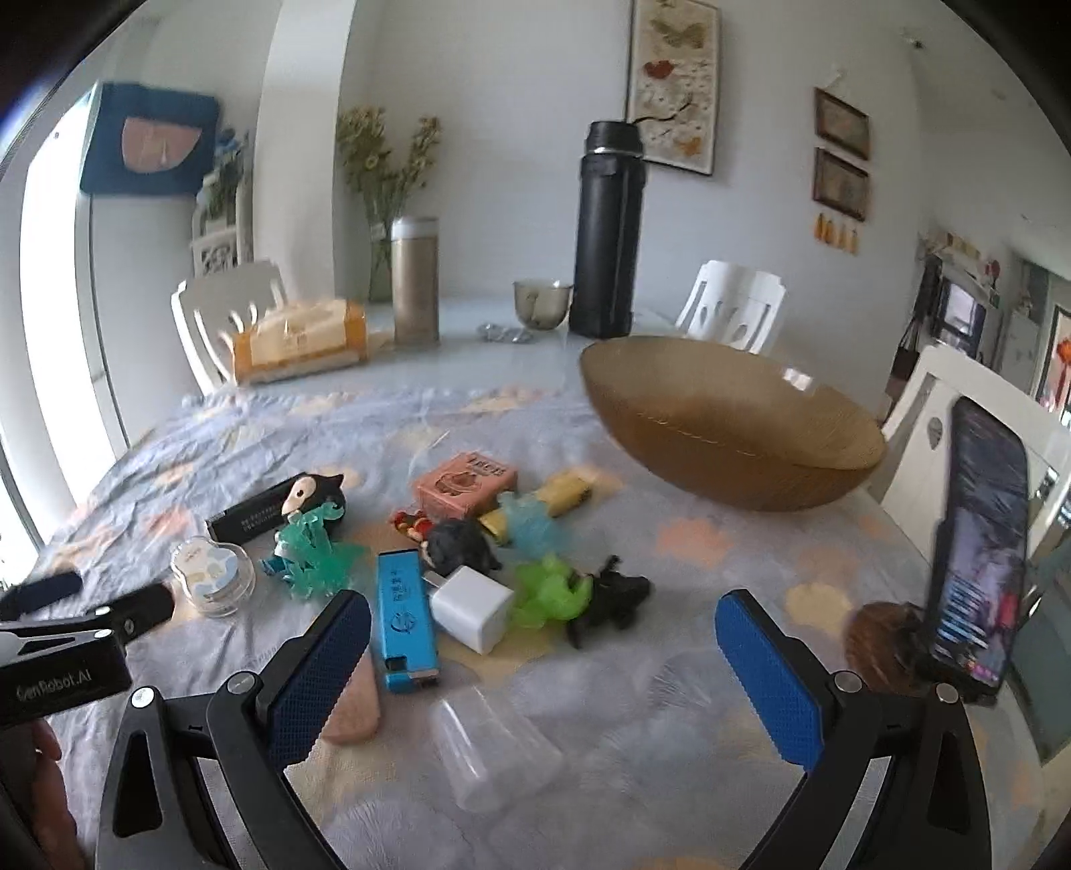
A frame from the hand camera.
Q1. Keeping the wide brown bowl located at x=727, y=424 where it is, which way must the blue lighter located at x=407, y=632 be moved to reach it, right or left?
A1. Right

Q2. Imagine someone sliding the white charger located at x=470, y=605 over to the wide brown bowl located at x=727, y=424. Right or left, in the image?
A2. Right

Q3. Keeping the wide brown bowl located at x=727, y=424 where it is, which way must the green toy located at x=552, y=590 be moved to reach it, right or left?
A3. Right

Q4. Would carrying the green toy located at x=552, y=590 to the wide brown bowl located at x=727, y=424 move it farther from the camera or closer to the camera?
A4. Farther

Q5. Which is it in the photo: is the blue lighter located at x=407, y=632 up or down from the wide brown bowl located at x=727, y=424?
A5. Down

